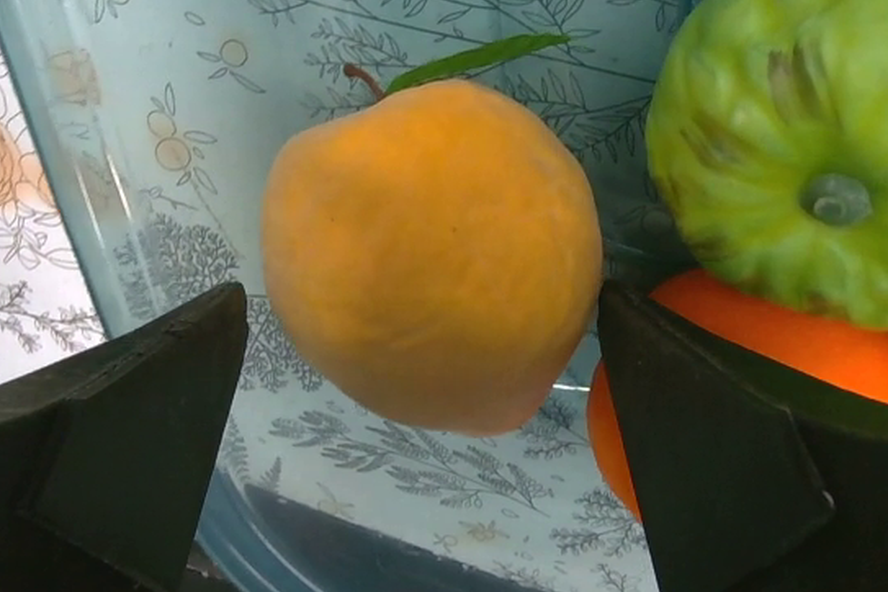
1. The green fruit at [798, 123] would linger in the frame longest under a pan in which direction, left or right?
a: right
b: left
a
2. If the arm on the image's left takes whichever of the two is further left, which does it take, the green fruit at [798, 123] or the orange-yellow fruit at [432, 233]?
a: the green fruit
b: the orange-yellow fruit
b
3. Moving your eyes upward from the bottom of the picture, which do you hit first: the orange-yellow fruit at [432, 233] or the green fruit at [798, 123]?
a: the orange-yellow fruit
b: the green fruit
a
